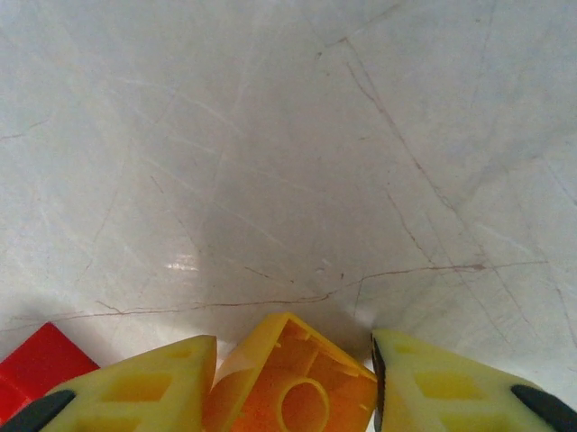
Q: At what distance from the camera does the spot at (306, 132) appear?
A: About 7 cm.
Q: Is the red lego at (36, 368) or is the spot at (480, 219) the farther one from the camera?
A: The red lego at (36, 368) is farther.
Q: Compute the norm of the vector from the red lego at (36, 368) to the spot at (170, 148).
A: About 7 cm.
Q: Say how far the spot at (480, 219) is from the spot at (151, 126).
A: My estimate is 8 cm.
